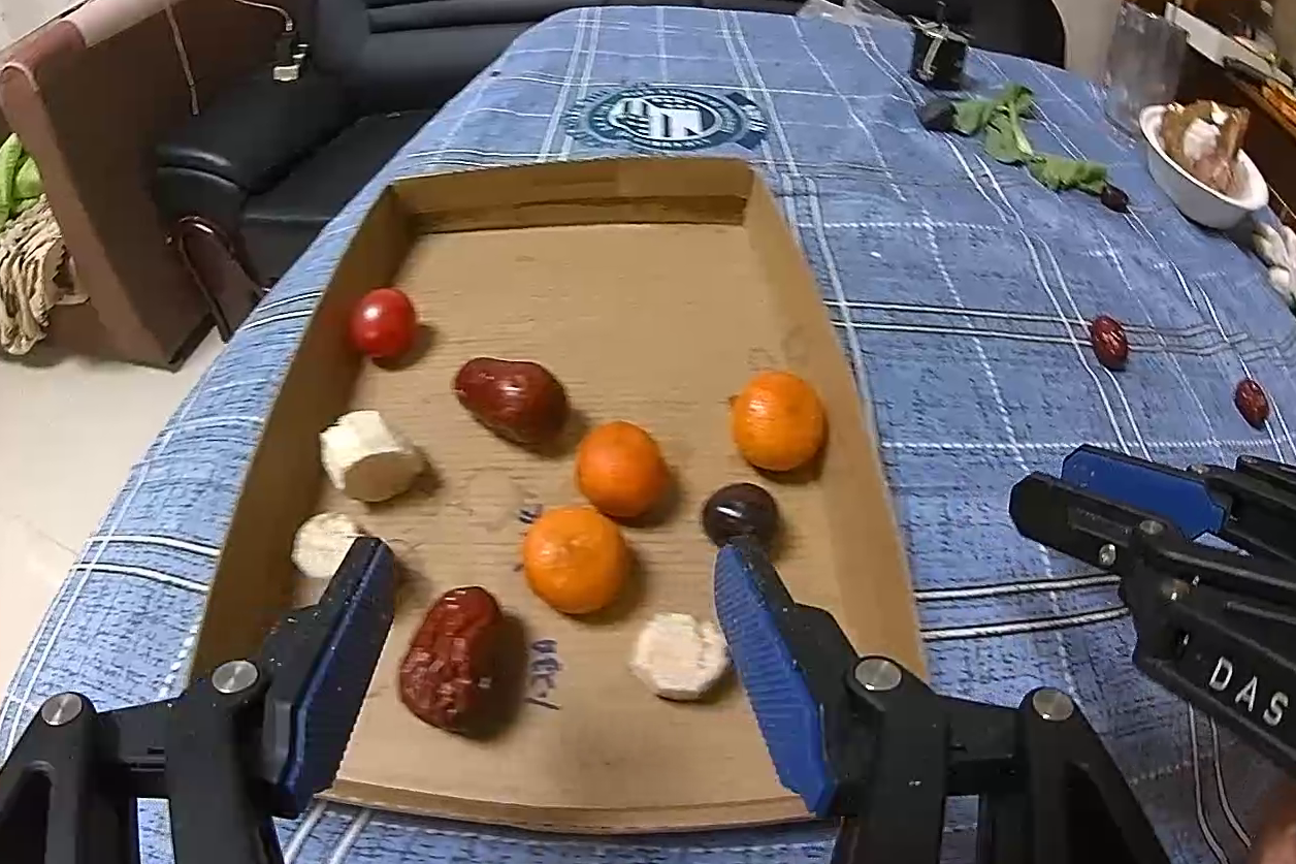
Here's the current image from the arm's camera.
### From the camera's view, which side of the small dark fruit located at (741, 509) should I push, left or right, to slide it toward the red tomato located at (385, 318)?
Right

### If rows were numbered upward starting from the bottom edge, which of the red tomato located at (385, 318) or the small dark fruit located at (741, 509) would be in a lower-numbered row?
The small dark fruit

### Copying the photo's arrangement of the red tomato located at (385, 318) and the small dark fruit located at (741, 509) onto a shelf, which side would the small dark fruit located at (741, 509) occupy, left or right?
Right

